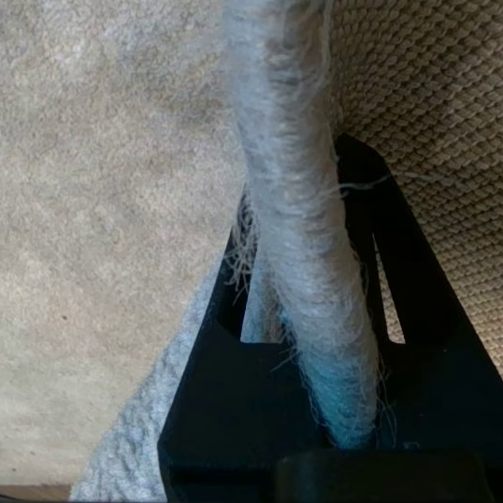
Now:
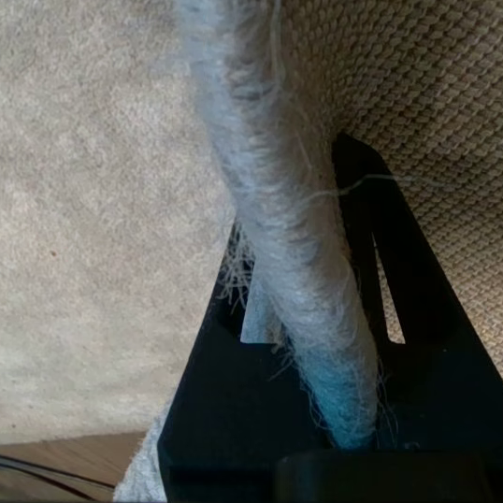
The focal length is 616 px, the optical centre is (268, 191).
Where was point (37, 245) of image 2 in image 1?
[48, 309]
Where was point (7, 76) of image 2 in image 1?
[28, 156]
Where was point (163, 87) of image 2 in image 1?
[184, 176]
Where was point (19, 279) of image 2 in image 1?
[28, 337]
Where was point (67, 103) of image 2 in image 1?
[87, 184]
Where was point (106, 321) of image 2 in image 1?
[113, 381]
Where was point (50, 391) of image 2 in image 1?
[52, 439]
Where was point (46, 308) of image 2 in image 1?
[53, 365]
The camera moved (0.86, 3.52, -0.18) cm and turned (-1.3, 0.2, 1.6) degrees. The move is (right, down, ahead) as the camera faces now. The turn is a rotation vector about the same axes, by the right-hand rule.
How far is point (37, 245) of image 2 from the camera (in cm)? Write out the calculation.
Match in image 1: (48, 309)
Lens distortion: small
Corrected for the turn = (48, 309) rotated by (1.3, -0.2, -1.6) degrees = (50, 301)
Shift in y = 301 − 245 = 56 px
Pixels from centre = 301 − 191 = 110 px
Depth = (focal length × move down − pixels from centre × move ahead) ÷ shift = (616 × 3.52 − 110 × (-0.18)) ÷ 56 = (2168.32 − (-19.8)) ÷ 56 = 2188.12 ÷ 56 = 39.1 cm
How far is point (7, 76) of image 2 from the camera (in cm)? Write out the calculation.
Match in image 1: (28, 156)
Lens distortion: small
Corrected for the turn = (28, 156) rotated by (1.3, -0.2, -1.6) degrees = (24, 149)
Shift in y = 149 − 76 = 73 px
Pixels from centre = 149 − 191 = -42 px
Depth = (focal length × move down − pixels from centre × move ahead) ÷ shift = (616 × 3.52 − (-42) × (-0.18)) ÷ 73 = (2168.32 − 7.56) ÷ 73 = 2160.76 ÷ 73 = 29.6 cm
